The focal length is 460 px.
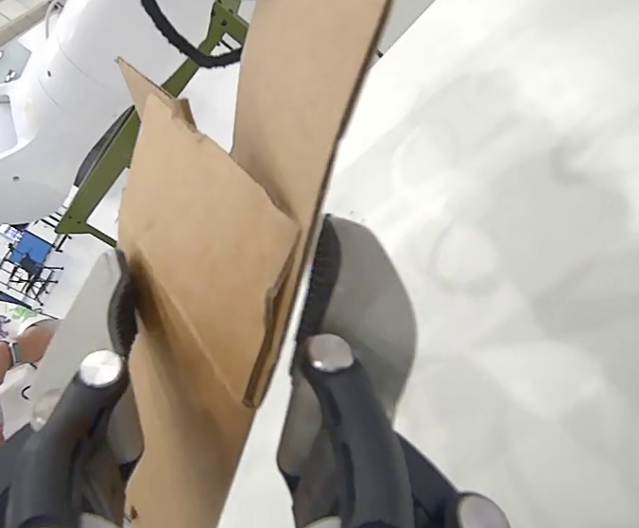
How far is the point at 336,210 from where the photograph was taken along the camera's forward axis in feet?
1.41

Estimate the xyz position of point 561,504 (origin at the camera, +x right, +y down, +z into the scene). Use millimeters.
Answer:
(98, 98, 197)

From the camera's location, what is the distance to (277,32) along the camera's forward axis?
0.08 m

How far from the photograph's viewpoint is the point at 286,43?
0.08 meters

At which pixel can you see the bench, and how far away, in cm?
(629, 103), 25.8 cm

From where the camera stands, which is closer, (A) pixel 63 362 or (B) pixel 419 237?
(A) pixel 63 362

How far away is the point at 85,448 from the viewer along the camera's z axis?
6.6 centimetres

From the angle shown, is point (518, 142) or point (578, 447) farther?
point (518, 142)

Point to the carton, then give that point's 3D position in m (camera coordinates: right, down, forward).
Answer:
(316, 10), at (0.000, -0.042, 0.073)

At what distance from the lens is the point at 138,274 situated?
11.5 cm

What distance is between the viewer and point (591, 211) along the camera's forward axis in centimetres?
24.8

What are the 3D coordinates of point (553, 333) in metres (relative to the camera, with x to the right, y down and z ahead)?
(0.111, 0.033, 0.234)

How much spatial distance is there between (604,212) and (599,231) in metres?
0.01

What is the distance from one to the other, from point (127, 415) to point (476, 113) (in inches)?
13.20

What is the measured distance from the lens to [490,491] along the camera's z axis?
0.22 metres

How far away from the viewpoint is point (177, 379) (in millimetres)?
106

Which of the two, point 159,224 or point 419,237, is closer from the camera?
point 159,224

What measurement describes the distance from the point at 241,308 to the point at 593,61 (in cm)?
29.6
